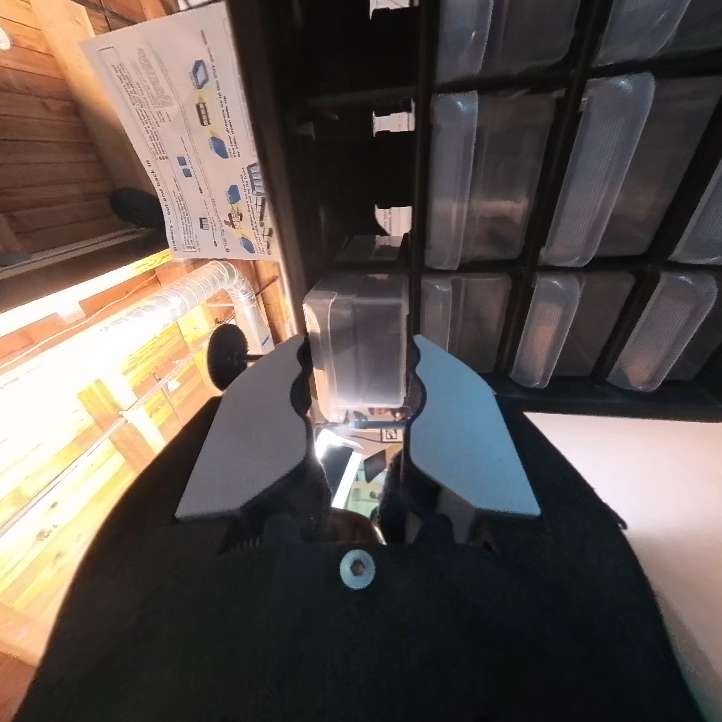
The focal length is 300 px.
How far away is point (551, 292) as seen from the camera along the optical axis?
12.7 centimetres

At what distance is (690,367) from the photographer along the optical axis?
144 millimetres

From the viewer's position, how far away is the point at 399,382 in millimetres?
128

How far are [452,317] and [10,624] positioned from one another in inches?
117.92

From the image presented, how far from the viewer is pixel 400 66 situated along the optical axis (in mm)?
103

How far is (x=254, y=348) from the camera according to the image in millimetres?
3736

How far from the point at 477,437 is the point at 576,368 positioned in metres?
0.113

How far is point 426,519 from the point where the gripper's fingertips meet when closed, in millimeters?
94

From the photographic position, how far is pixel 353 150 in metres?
0.153

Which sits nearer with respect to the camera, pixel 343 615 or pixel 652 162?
pixel 343 615

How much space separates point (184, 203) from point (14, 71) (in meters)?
2.972

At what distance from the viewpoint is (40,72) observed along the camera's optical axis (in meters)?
2.131

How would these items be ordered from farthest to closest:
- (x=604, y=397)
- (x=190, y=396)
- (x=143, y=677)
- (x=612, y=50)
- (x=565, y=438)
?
(x=190, y=396) > (x=565, y=438) > (x=604, y=397) > (x=612, y=50) > (x=143, y=677)

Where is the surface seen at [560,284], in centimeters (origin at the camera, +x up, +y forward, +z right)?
(3.1, 12.4, 8.2)

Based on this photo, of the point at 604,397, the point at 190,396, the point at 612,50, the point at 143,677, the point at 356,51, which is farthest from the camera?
the point at 190,396

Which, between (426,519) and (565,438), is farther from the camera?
(565,438)

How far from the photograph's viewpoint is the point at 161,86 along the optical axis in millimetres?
398

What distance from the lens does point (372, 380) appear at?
12.9 centimetres

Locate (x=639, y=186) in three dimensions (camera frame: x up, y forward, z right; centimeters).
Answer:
(6.3, 10.9, 10.0)

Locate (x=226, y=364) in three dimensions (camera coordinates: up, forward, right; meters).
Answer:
(-0.022, 1.717, -0.762)

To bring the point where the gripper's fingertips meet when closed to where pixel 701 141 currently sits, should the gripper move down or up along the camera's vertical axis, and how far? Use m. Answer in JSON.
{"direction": "up", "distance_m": 0.062}

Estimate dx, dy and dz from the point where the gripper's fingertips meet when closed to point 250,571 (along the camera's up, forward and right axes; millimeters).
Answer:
(-44, -94, -17)

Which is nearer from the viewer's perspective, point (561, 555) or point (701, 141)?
point (561, 555)

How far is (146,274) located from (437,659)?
3.740 metres

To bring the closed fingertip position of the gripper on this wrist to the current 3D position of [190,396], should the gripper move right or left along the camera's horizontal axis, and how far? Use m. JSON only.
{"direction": "left", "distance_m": 2.053}

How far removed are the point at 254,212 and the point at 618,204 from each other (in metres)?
0.457

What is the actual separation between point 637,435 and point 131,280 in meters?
3.596
